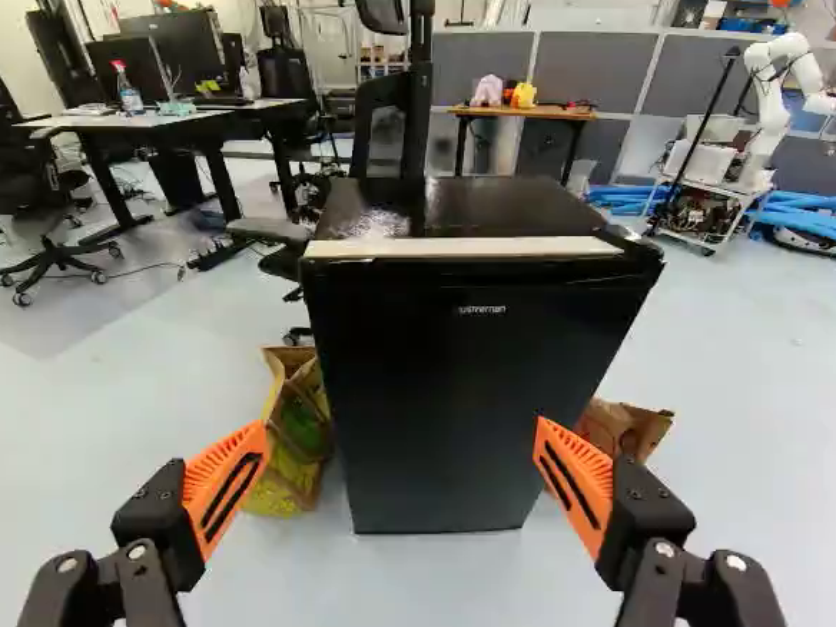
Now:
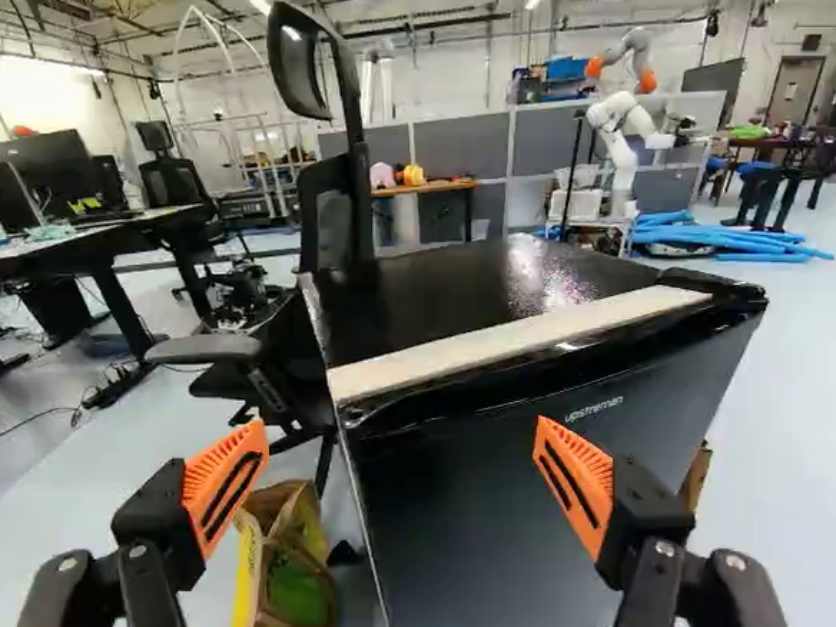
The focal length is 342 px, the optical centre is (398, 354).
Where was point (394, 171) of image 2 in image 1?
[504, 87]
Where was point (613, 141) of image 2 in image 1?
[765, 92]
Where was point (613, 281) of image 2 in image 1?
[556, 225]
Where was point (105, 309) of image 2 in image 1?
[213, 189]
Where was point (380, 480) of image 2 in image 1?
[322, 311]
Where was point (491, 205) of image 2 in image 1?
[605, 145]
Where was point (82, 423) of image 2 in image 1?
[185, 278]
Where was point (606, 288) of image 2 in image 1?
[545, 229]
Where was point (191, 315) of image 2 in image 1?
[280, 209]
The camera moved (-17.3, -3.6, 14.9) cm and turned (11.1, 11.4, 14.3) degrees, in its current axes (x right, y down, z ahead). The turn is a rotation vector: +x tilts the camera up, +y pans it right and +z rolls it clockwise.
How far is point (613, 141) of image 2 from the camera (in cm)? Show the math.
In image 1: (765, 92)
Lens distortion: too large to triangulate
Depth by eye ≈ 217.1 cm
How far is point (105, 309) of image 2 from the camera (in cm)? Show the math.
In image 1: (213, 189)
Lens distortion: small
Corrected for the turn = (213, 189) rotated by (-11.1, -11.4, -14.3) degrees = (98, 308)
Parallax in x = 98 − 105 = -7 px, too small to triangulate
Depth by eye ≈ 294.6 cm
